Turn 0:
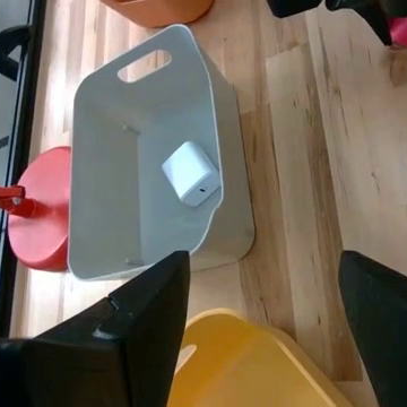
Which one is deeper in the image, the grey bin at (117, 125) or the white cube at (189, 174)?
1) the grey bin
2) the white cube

1) the grey bin

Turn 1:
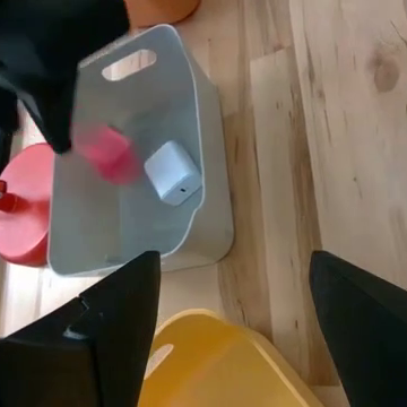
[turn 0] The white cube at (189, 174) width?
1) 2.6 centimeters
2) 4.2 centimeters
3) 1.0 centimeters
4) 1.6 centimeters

2) 4.2 centimeters

